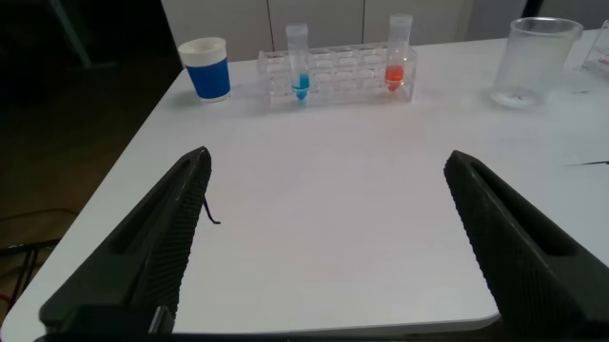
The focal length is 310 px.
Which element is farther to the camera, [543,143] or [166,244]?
[543,143]

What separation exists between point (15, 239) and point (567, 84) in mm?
2012

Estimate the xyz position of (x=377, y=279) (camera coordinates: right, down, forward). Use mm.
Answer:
(68, 95, 265)

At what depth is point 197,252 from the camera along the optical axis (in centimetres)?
30.2

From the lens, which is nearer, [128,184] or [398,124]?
[128,184]

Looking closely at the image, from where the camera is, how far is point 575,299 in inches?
2.37

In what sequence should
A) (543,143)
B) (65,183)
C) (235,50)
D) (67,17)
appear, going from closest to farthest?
(543,143) → (235,50) → (65,183) → (67,17)

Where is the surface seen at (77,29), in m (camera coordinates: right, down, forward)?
(-2.205, -1.397, 3.032)

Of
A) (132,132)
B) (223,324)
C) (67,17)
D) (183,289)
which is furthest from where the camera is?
(67,17)

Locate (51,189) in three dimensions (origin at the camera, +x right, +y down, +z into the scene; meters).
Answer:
(-1.355, 0.108, 1.670)

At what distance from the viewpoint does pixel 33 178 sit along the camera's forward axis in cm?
176.4

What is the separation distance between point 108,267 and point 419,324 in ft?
0.77

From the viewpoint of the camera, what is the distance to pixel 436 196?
0.33 meters

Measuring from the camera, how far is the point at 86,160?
185.6 cm

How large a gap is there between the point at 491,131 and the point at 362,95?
19.1 centimetres

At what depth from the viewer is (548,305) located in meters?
0.07

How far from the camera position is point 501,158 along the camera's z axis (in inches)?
14.51

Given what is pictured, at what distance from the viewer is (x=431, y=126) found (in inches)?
16.92

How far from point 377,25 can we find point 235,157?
114.0cm

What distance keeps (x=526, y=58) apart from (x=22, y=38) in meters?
3.60

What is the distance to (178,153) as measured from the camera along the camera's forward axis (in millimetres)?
432

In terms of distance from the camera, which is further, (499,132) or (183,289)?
(499,132)

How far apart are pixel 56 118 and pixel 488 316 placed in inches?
115.09
